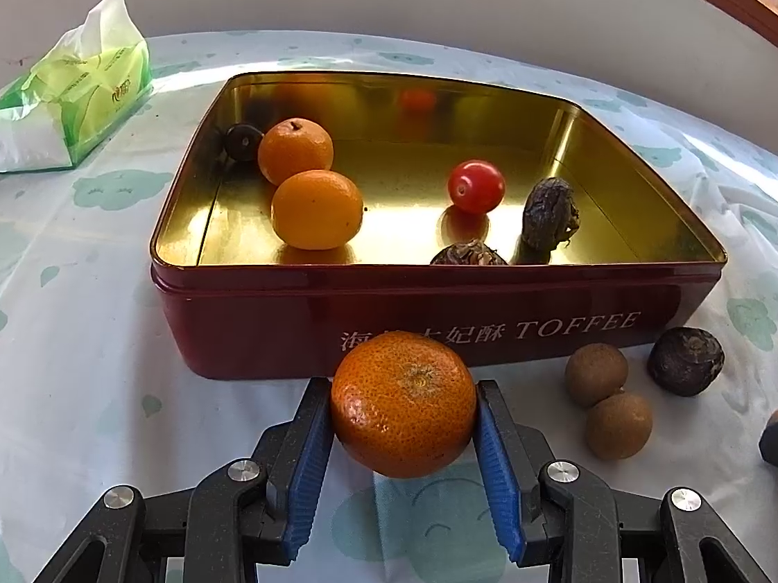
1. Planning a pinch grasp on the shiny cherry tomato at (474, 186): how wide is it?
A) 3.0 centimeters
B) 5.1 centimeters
A)
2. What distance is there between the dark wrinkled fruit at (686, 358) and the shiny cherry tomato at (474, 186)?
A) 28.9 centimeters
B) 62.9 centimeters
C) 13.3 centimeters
C)
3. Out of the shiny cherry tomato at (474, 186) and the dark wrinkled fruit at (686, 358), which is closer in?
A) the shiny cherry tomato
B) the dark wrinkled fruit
B)
